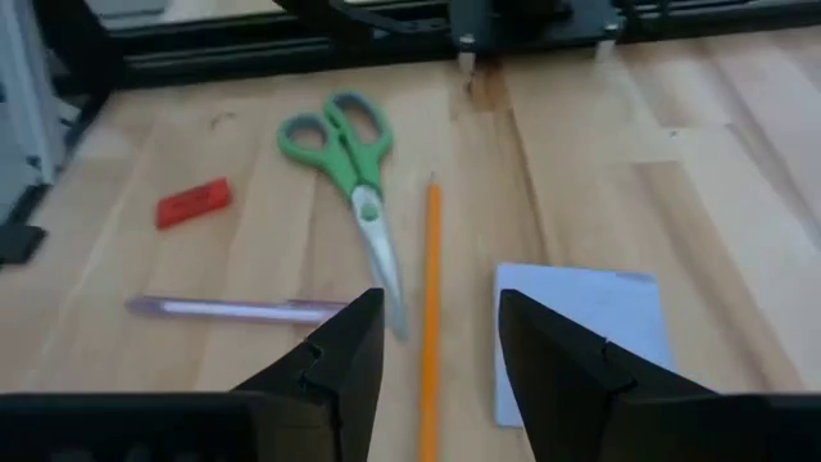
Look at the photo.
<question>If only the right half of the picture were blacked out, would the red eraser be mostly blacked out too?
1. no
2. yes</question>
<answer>1. no</answer>
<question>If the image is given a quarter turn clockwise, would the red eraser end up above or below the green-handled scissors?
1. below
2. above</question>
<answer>2. above</answer>
